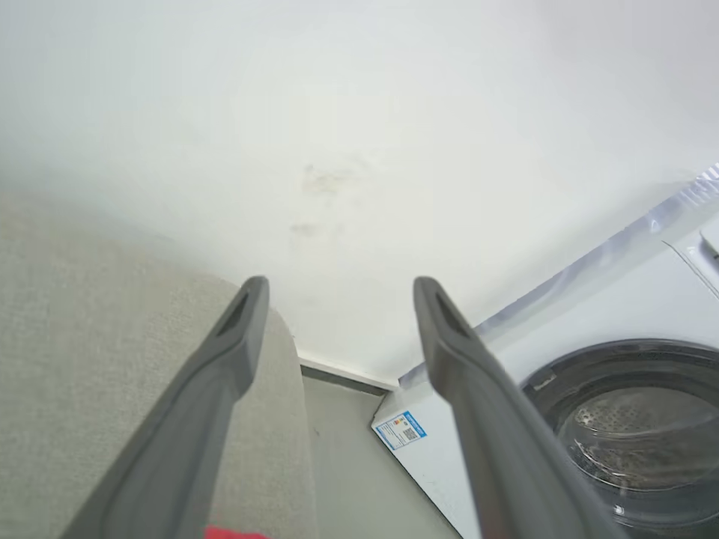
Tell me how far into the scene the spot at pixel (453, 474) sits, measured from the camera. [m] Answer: 0.834 metres
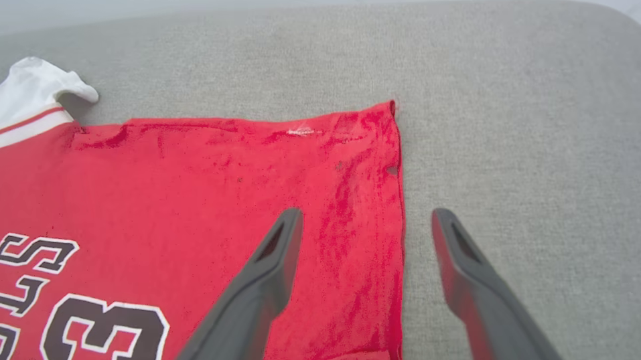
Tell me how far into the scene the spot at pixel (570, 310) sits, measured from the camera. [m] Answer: 0.167 metres
